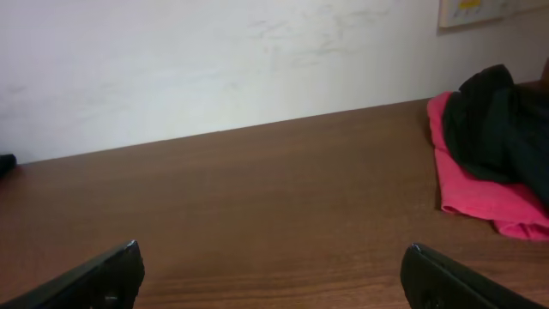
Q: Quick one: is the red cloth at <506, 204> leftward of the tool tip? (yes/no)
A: No
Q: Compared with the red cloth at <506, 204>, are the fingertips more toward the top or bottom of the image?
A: Bottom
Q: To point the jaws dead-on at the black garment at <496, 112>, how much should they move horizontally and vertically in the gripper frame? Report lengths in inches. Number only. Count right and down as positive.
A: [12.3, 1.4]
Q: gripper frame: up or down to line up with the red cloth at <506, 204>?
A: down
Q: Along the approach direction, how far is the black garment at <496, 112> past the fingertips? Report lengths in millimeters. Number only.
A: 306
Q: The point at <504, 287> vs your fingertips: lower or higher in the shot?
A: Lower
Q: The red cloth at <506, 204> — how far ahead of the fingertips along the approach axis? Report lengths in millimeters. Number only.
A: 177
